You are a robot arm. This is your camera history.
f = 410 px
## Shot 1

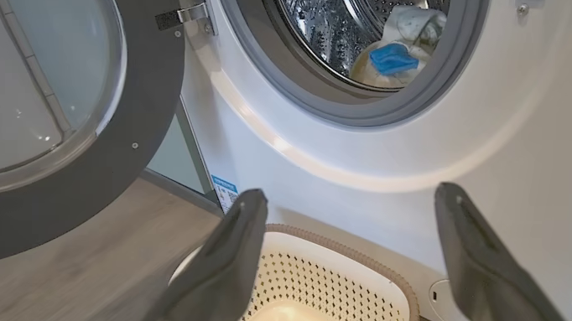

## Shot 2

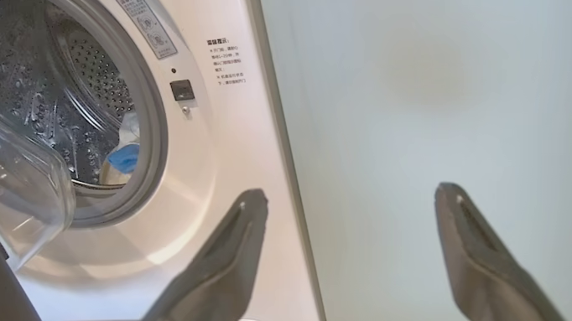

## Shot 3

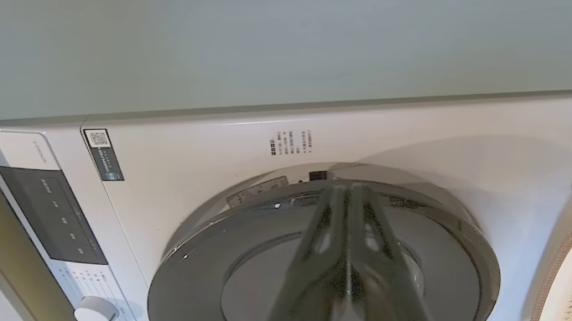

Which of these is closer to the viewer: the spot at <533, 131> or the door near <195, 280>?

The spot at <533, 131>

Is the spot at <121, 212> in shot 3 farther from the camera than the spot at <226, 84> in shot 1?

No

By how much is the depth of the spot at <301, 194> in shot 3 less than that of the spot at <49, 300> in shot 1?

374 mm

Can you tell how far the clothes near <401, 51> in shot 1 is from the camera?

550 mm

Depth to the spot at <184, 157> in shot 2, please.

495 mm

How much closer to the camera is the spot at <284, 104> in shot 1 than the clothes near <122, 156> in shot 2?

155 mm

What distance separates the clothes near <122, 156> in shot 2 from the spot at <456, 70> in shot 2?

524 mm

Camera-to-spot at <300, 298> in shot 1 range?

641 mm

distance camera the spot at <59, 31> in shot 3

372 mm

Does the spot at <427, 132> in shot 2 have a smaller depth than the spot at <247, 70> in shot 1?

Yes

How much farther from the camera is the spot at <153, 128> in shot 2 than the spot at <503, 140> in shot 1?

153 mm

